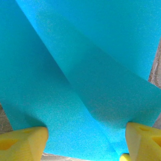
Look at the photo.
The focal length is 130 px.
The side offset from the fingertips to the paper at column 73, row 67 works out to 0.6 cm left.
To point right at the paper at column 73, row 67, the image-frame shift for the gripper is up.
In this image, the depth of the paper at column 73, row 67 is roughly 7.1 cm.
